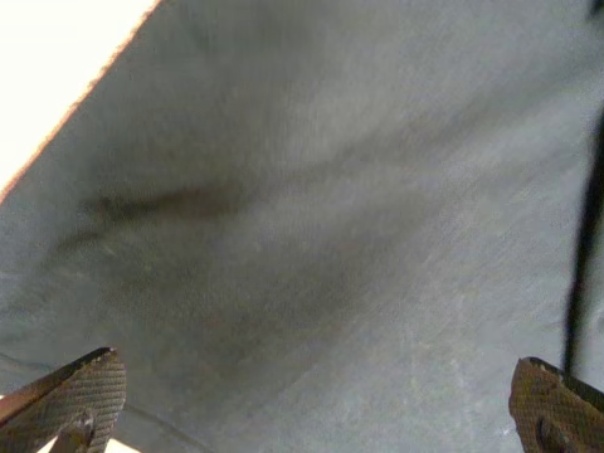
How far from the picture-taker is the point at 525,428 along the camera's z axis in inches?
3.44

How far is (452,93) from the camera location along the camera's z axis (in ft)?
0.565

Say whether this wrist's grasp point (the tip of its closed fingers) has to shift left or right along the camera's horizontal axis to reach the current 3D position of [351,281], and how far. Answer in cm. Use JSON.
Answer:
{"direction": "right", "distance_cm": 2.0}

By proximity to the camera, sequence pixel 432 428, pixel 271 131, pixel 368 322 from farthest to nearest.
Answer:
pixel 432 428, pixel 368 322, pixel 271 131

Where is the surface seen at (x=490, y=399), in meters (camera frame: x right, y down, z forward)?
(0.104, 0.096, 0.219)

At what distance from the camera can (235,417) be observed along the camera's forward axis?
0.213 meters

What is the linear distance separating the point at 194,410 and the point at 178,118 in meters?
0.145

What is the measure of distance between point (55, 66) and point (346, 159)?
0.121m

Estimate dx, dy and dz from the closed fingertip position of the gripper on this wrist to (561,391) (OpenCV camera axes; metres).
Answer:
(0.046, -0.003, -0.021)

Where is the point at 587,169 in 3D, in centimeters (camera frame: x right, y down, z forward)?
(13.4, -2.7, 18.5)

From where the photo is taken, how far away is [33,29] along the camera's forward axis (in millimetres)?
158

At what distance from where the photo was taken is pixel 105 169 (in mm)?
174

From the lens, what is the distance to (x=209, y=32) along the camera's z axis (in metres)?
0.161

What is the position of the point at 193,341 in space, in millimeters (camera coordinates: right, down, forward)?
(-52, 56, 199)

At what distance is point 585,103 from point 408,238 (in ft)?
0.325

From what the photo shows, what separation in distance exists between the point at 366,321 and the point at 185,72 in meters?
0.139

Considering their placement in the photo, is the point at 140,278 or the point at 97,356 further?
the point at 140,278

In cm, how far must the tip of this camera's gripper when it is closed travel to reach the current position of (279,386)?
12.5

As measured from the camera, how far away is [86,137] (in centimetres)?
17.0

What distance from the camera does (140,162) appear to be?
17.4 cm

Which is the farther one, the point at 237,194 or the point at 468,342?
the point at 468,342

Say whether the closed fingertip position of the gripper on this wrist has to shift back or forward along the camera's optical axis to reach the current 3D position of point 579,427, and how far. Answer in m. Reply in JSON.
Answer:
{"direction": "back", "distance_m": 0.026}

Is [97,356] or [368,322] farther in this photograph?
[368,322]

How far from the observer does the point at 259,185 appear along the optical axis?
0.180 m

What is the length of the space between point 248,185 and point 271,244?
0.029 m

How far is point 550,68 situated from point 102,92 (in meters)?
0.188

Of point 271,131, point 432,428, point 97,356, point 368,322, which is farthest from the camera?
point 432,428
